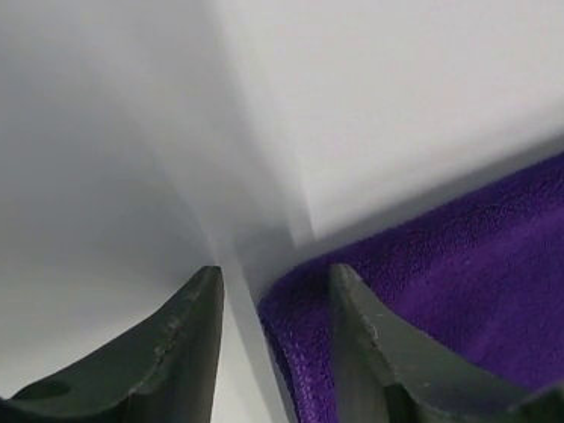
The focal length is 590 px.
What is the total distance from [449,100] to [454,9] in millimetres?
25

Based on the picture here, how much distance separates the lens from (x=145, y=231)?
144 mm

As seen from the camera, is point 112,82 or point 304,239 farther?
point 304,239

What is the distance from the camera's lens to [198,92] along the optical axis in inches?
5.38

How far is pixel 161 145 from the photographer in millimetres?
138

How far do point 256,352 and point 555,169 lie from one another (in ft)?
0.365

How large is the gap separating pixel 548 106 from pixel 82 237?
14.5 centimetres

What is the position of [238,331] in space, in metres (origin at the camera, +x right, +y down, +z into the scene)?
(-0.012, 0.034, 0.167)

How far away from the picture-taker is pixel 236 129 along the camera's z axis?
0.473 ft

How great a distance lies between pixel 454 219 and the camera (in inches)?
7.06

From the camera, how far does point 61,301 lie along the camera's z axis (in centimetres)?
14.1

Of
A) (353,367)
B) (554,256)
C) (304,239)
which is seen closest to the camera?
(353,367)

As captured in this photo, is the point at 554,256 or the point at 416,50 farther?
the point at 554,256

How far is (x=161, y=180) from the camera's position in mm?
141

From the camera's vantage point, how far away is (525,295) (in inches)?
8.00

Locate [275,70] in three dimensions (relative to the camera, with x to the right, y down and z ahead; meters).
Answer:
(-0.001, -0.034, 0.143)

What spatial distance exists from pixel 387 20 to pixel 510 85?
50 millimetres

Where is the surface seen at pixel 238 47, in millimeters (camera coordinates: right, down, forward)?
(-10, -38, 137)

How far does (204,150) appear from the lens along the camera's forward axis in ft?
0.467

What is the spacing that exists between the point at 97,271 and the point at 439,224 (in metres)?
0.099

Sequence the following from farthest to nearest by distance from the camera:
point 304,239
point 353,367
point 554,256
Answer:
point 554,256 → point 304,239 → point 353,367

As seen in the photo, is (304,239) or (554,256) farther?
(554,256)

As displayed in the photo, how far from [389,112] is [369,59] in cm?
1.6
